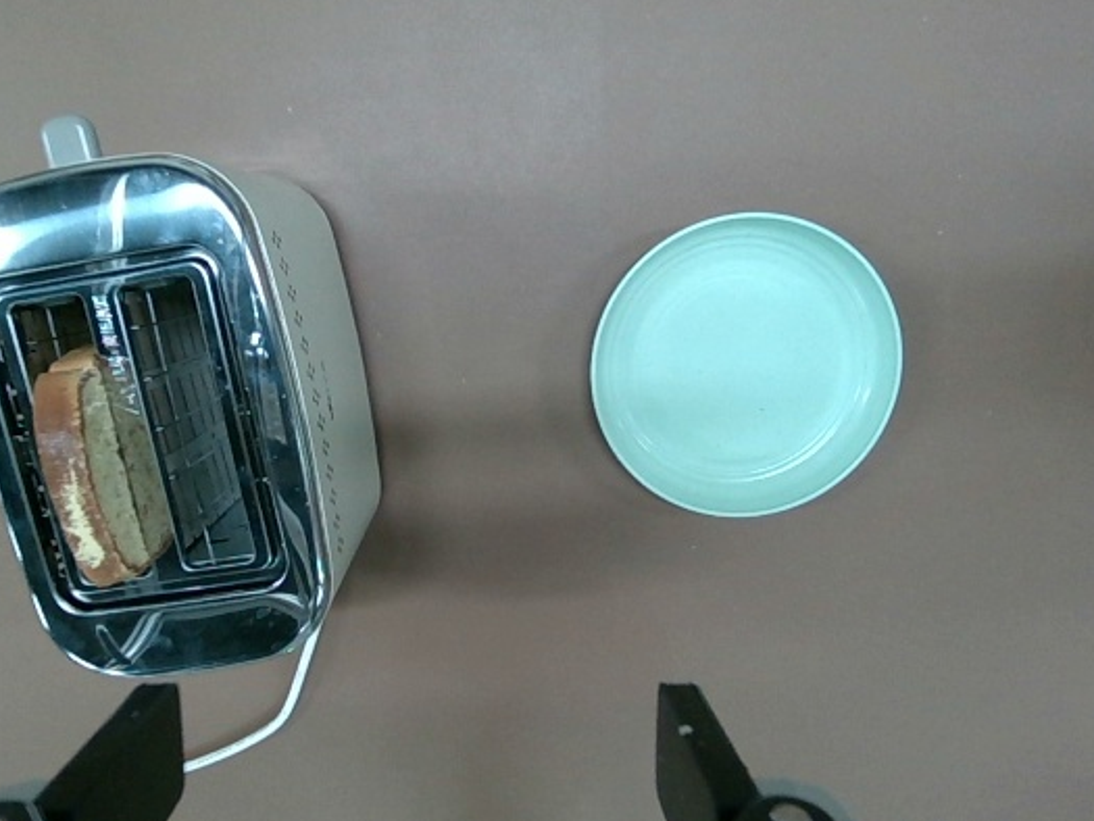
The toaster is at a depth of 35.9 cm.
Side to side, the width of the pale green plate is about 19.7 cm.
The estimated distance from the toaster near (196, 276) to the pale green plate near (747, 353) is 35.0 cm.
